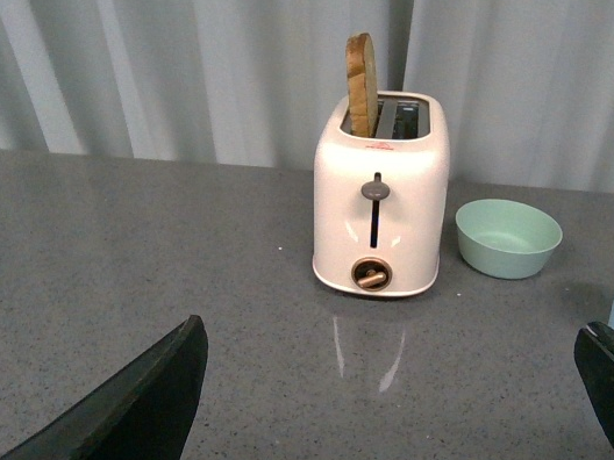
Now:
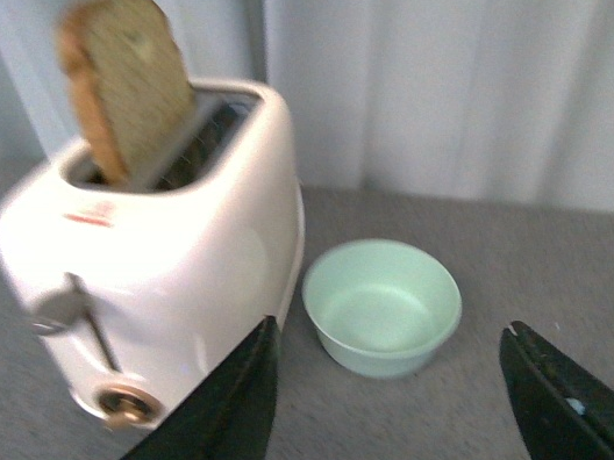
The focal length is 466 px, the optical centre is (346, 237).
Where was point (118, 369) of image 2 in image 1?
[375, 245]
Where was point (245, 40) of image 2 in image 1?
[389, 71]
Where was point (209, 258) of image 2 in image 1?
[442, 169]
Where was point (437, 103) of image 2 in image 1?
[520, 112]
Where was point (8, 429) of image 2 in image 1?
[280, 302]
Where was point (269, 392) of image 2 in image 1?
on the gripper
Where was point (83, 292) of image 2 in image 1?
[381, 183]
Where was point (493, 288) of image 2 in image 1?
[572, 237]
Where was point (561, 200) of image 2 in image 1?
[610, 185]
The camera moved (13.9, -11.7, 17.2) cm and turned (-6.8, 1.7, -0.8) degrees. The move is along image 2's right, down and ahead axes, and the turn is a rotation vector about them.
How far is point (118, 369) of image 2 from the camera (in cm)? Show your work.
Match in image 1: (375, 245)
Lens distortion: small
With the camera's turn undone = (375, 245) rotated by (6.8, -1.7, 0.8) degrees = (362, 190)
Shift in x = 362 - 118 = 244 px
Pixels from centre = 362 - 346 = 16 px
Depth = (focal length * move right - pixels from centre * move ahead) / shift = (466 * 13.9 - 16 * 17.2) / 244 = (6477.4 - 275.2) / 244 = 6202.2 / 244 = 25.4 cm
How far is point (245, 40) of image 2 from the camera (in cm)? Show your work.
Match in image 1: (389, 71)
Lens distortion: small
With the camera's turn undone = (389, 71) rotated by (6.8, -1.7, 0.8) degrees = (380, 7)
Shift in x = 380 - 245 = 135 px
Pixels from centre = 380 - 346 = 34 px
Depth = (focal length * move right - pixels from centre * move ahead) / shift = (466 * 13.9 - 34 * 17.2) / 135 = (6477.4 - 584.8) / 135 = 5892.6 / 135 = 43.6 cm
